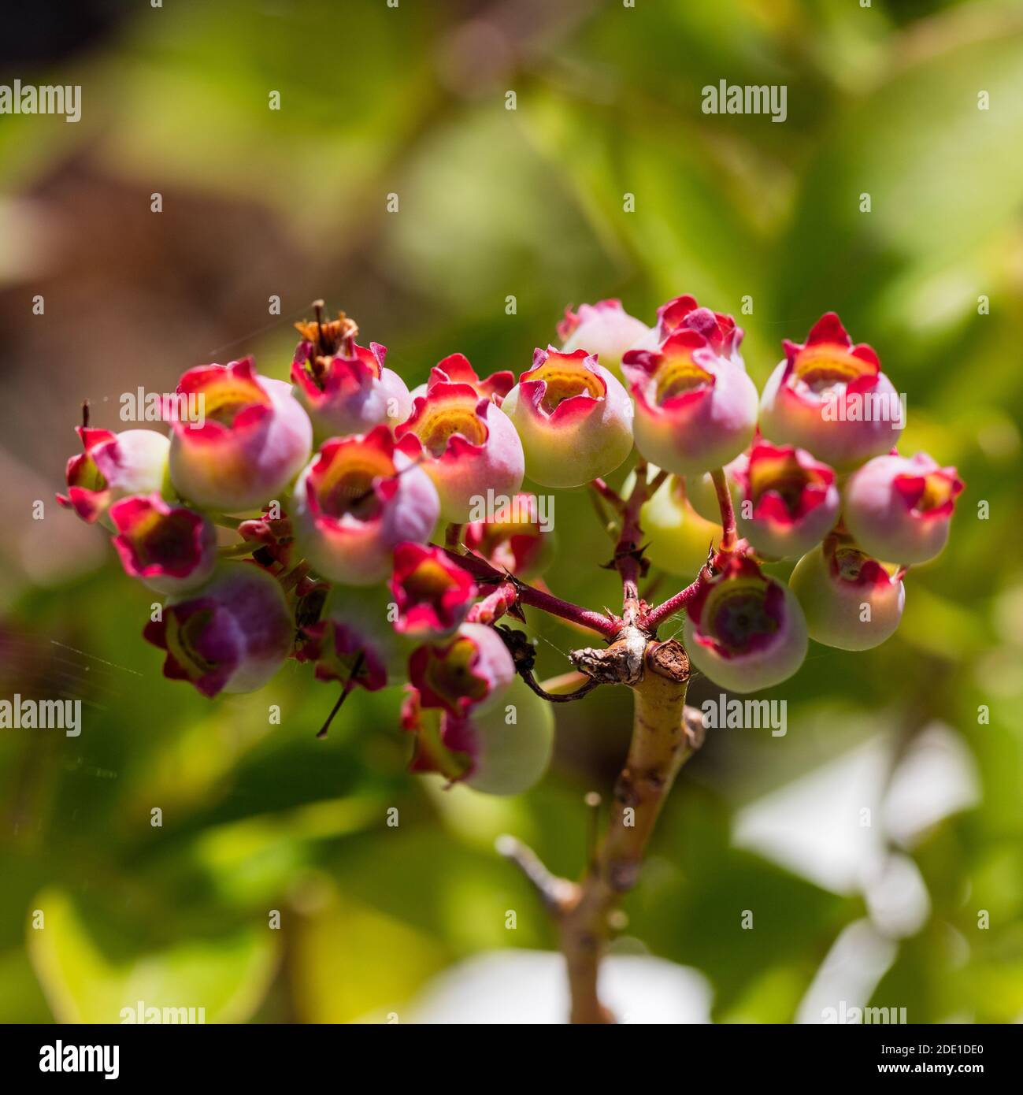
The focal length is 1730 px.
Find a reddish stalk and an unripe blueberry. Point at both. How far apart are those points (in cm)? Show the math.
Reddish stalk: at (539, 595), depth ≈ 12.6 cm
Unripe blueberry: at (361, 507), depth ≈ 11.8 cm
Difference across the image ≈ 1.4 cm
Depth difference = 12.6 − 11.8 = 0.8 cm
Straight-line distance = √(difference across the image² + depth difference²) = √(1.4² + 0.8²) = 1.6 cm
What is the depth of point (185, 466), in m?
0.119
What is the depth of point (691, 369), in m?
0.126
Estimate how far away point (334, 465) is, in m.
0.119
